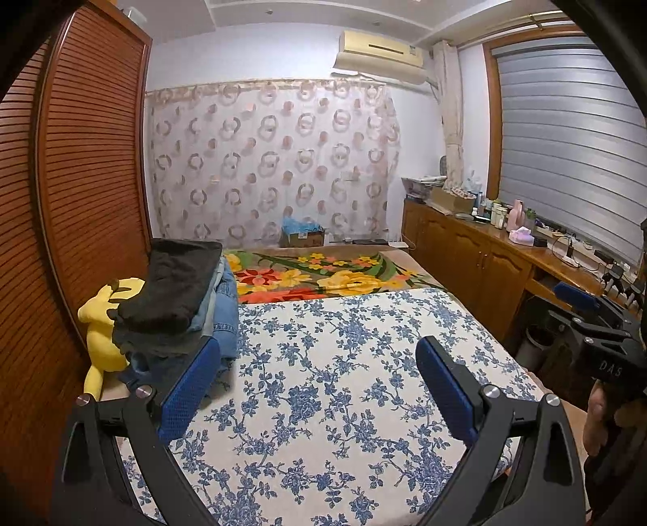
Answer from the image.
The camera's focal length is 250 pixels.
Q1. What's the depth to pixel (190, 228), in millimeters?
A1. roughly 2015 mm

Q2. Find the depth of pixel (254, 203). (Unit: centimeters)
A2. roughly 199.5 cm

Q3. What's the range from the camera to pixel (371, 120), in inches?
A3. roughly 70.9 in

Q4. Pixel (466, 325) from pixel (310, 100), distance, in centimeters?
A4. roughly 198.6 cm

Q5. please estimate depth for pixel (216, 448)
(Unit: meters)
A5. roughly 0.225 m

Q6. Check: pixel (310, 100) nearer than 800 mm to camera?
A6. nope

